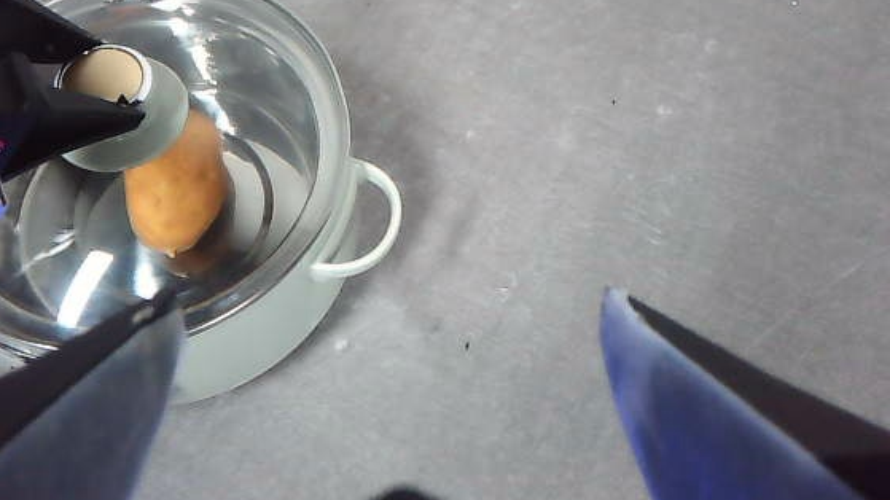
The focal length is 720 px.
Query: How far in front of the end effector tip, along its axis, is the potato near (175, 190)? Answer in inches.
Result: 10.7in
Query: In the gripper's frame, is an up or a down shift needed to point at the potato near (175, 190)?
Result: down
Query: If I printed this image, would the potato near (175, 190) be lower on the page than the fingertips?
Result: no
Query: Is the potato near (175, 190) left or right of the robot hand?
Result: left
